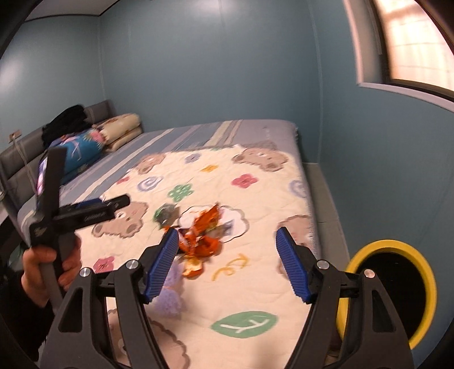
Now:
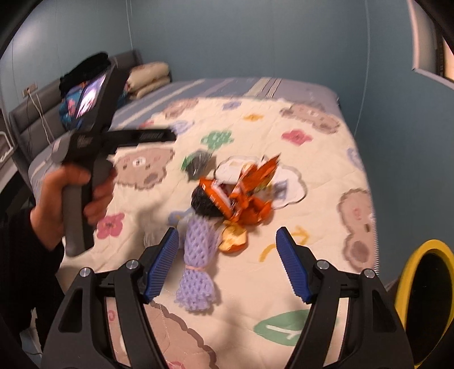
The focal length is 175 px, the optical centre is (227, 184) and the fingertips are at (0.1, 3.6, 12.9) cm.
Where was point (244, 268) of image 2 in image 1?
[201, 286]
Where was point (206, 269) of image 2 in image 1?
[173, 288]
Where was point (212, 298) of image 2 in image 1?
[179, 307]
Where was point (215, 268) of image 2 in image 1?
[182, 288]
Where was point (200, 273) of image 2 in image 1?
[169, 290]
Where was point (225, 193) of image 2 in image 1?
[183, 236]
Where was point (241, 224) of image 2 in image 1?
[197, 256]
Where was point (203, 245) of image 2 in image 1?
[169, 271]
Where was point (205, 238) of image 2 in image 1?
[170, 267]
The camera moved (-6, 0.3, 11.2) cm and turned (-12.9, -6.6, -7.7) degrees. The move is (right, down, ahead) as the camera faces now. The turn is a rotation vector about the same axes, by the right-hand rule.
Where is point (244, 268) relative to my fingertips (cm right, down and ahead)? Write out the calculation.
Same point in image 1: (201, 286)
Lens distortion: too large to triangulate
Depth by eye: about 22.5 cm
Right of the camera: about 2.4 cm
Down from the camera: about 11.9 cm
From the fingertips = (right, down, depth) - fingertips = (2.4, 11.9, 22.5) - (0.1, 3.6, 12.9) = (2.3, 8.3, 9.6) cm
Is that point where the fingertips would close? no
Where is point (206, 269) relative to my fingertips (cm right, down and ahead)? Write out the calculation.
Same point in image 1: (173, 288)
Lens distortion: too large to triangulate
Depth by eye: about 23.1 cm
Right of the camera: about -3.1 cm
Down from the camera: about 12.4 cm
From the fingertips = (right, down, depth) - fingertips = (-3.1, 12.4, 23.1) - (0.1, 3.6, 12.9) = (-3.2, 8.8, 10.2) cm
Is that point where the fingertips would close? no
